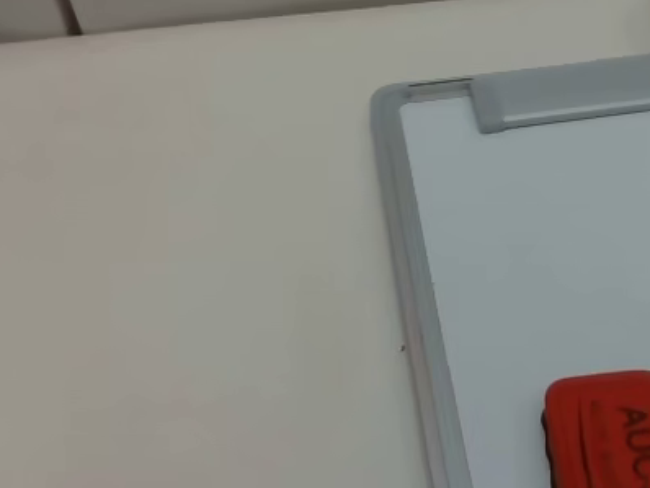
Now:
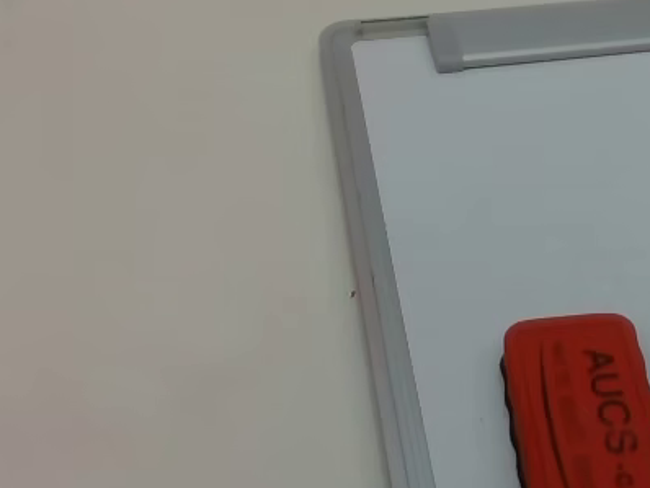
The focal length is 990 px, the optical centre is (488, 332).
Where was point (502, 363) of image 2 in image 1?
[543, 417]
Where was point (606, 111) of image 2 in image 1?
[640, 168]
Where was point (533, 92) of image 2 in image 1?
[570, 150]
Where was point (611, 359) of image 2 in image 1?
[645, 416]
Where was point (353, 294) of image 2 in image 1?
[403, 349]
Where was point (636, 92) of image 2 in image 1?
out of view
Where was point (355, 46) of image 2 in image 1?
[403, 109]
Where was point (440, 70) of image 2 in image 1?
[483, 131]
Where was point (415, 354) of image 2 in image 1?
[462, 408]
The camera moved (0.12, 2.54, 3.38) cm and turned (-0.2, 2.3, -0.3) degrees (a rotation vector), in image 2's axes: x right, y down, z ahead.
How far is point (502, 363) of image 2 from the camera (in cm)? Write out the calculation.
In image 1: (543, 417)
Lens distortion: small
With the camera's turn undone = (543, 417) rotated by (0.2, -2.3, 0.3) degrees = (503, 414)
Parallax in y = 414 - 363 = 51 px
Pixels from centre = 414 - 332 = 82 px
Depth = (focal length × move down - pixels from centre × move ahead) / parallax = (990 × 2.54 - 82 × 3.38) / 51 = (2514.6 - 277.16) / 51 = 2237.44 / 51 = 43.9 cm
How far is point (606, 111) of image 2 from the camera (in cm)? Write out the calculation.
In image 1: (640, 168)
Lens distortion: small
With the camera's turn undone = (640, 168) rotated by (0.2, -2.3, 0.3) degrees = (600, 166)
Parallax in y = 166 - 111 = 55 px
Pixels from centre = 166 - 332 = -166 px
Depth = (focal length × move down - pixels from centre × move ahead) / parallax = (990 × 2.54 - (-166) × 3.38) / 55 = (2514.6 - (-561.08)) / 55 = 3075.68 / 55 = 55.9 cm
